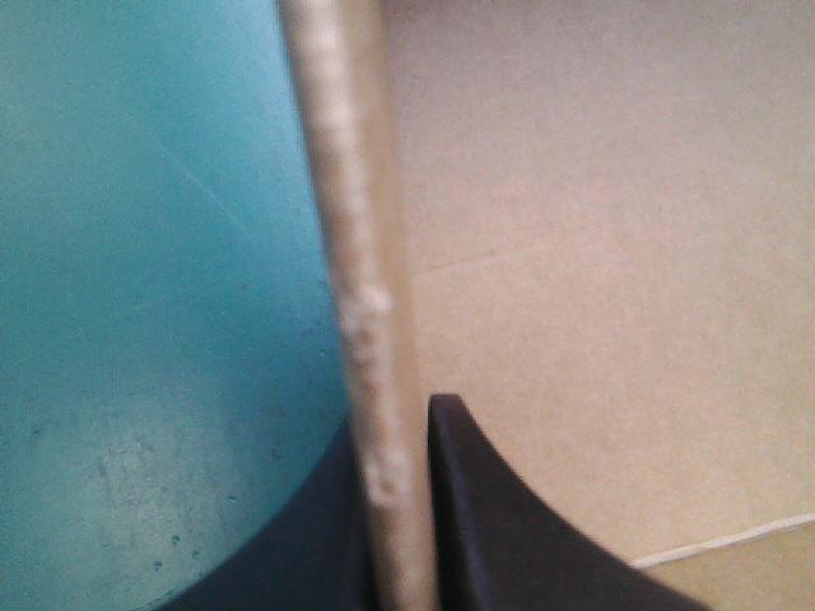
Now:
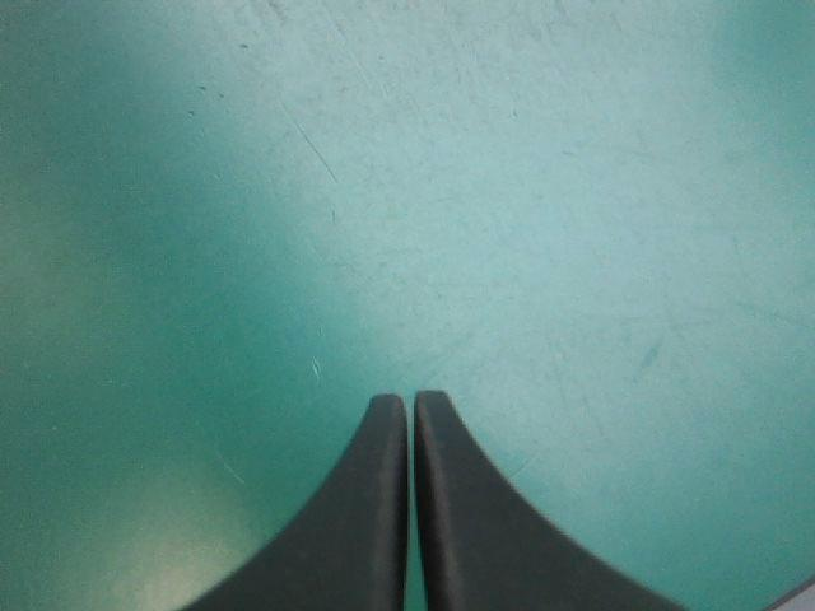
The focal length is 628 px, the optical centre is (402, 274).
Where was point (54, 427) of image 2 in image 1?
out of view
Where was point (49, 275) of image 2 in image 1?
out of view
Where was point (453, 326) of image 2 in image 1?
out of view
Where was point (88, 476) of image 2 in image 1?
out of view
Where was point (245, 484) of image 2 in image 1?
out of view
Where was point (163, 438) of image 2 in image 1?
out of view
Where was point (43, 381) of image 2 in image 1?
out of view
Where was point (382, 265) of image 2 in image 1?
out of view
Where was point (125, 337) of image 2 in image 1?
out of view
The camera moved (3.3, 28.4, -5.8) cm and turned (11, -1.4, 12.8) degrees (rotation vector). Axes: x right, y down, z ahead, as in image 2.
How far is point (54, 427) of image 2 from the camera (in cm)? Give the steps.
Match in image 1: out of view, so can't triangulate
Depth by eye ≈ 26.6 cm
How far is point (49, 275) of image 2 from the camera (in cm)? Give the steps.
Match in image 1: out of view, so can't triangulate
Depth by eye ≈ 28.4 cm
